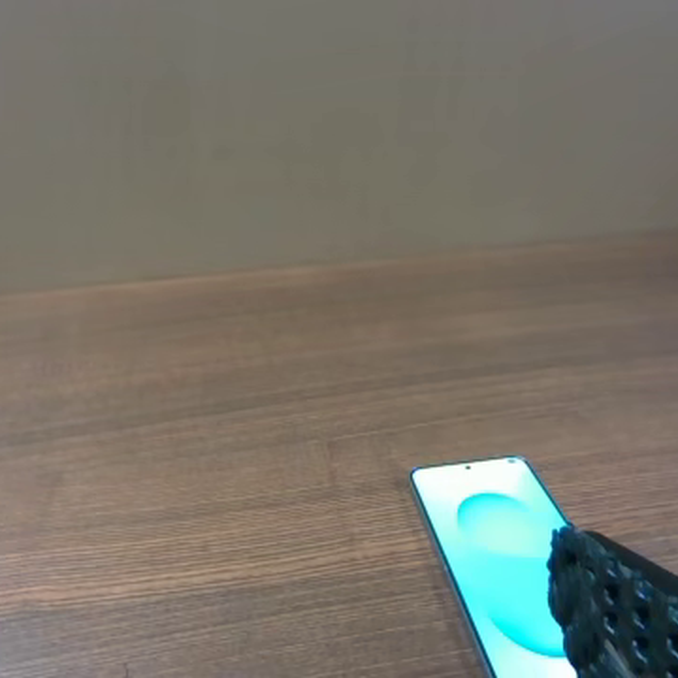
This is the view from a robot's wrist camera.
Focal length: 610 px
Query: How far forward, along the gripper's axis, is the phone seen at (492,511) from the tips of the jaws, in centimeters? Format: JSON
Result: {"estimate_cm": 17.5}
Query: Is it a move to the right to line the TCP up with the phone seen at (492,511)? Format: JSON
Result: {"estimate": true}
